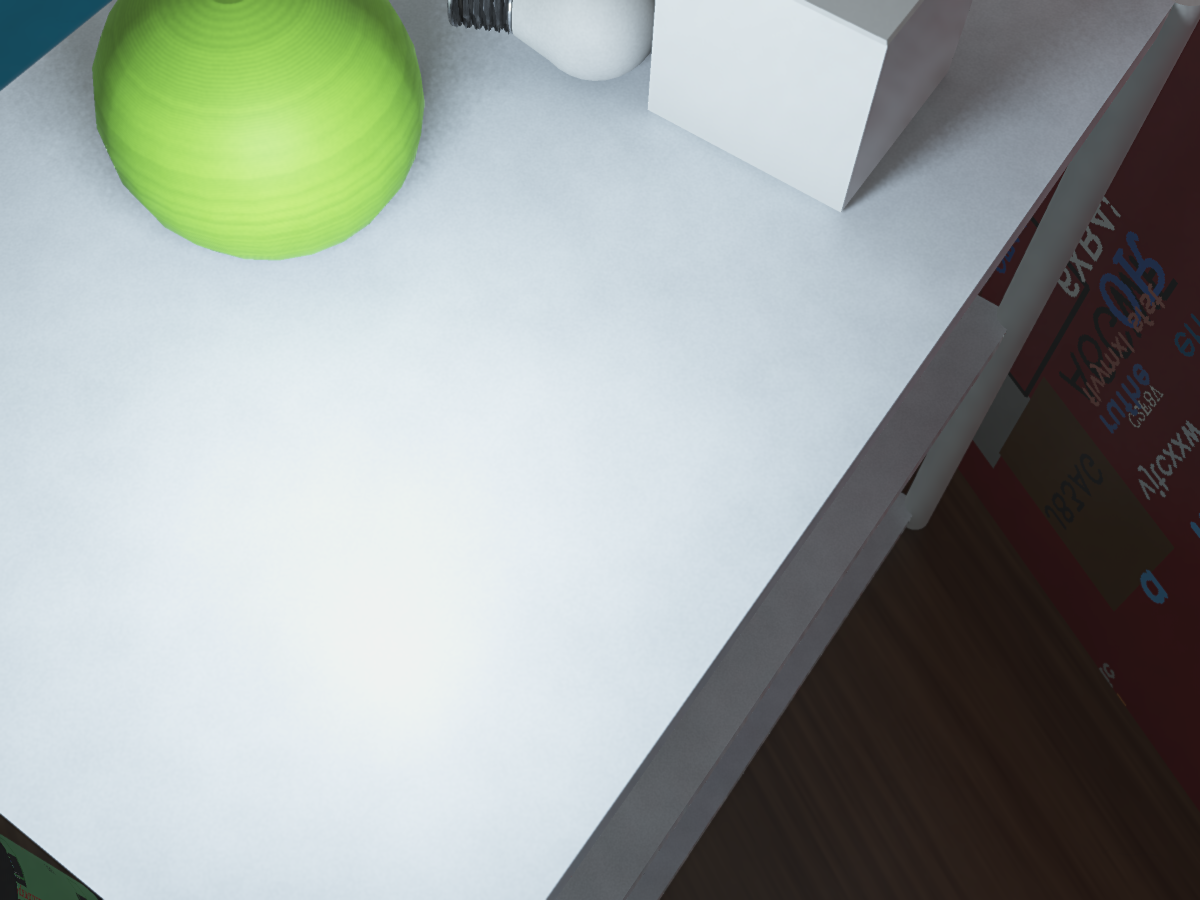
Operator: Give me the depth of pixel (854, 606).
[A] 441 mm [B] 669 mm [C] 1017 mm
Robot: [B]
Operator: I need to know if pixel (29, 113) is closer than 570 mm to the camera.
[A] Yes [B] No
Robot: [A]
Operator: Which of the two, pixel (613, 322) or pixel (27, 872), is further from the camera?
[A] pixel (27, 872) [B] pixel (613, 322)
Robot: [A]
